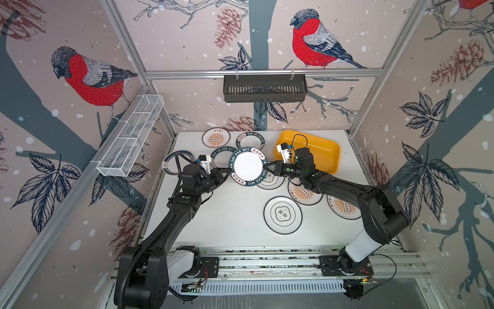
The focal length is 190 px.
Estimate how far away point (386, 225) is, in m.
0.460
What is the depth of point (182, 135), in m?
1.225
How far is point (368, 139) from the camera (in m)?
1.103
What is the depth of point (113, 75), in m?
0.771
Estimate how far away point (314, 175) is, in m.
0.692
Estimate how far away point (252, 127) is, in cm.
124.1
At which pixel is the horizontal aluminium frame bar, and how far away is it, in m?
(147, 71), 0.935 m
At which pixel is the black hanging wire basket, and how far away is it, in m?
(237, 89), 0.946 m
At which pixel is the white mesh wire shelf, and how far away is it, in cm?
(118, 160), 70.6 cm
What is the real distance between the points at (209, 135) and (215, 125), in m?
0.074
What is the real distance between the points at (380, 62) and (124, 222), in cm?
140.2
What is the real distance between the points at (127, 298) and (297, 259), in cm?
60.7
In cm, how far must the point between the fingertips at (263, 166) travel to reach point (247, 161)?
7.2
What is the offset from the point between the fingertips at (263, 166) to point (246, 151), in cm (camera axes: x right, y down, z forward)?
-7.4, -6.8, 0.7
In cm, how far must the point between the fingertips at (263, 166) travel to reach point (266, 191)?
17.8
